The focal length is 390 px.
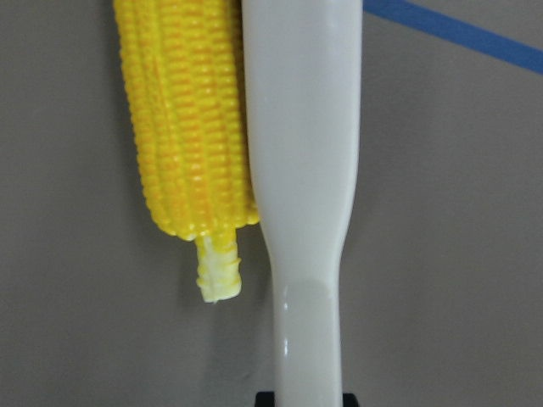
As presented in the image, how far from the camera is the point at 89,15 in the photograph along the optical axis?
0.543 ft

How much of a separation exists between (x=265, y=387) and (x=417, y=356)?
0.265ft

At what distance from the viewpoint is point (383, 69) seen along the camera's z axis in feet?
0.58

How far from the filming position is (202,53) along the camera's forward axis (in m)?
0.14

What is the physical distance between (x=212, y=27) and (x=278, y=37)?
0.03 m

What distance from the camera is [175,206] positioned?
5.73 inches

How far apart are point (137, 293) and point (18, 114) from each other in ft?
0.32

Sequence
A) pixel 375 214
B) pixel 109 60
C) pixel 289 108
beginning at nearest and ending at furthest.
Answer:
1. pixel 289 108
2. pixel 109 60
3. pixel 375 214

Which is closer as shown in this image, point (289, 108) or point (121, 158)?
point (289, 108)

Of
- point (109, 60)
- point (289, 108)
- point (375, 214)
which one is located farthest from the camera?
point (375, 214)

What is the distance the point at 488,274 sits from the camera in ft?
0.65

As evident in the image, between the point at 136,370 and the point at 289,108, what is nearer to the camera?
the point at 289,108

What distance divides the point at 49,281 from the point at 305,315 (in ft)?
0.42

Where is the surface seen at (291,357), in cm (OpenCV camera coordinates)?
(0.6, 5.0, 12.7)

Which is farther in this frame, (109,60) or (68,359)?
(68,359)

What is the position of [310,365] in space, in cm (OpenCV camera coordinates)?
(1.2, 5.3, 12.7)

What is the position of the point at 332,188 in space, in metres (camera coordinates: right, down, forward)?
(0.019, -0.004, 0.124)

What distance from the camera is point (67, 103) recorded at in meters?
0.17

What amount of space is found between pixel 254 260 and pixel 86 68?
113 millimetres

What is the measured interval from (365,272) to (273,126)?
10.3 cm

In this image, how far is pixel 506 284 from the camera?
20.0cm

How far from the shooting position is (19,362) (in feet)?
0.62

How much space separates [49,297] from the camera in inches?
7.27
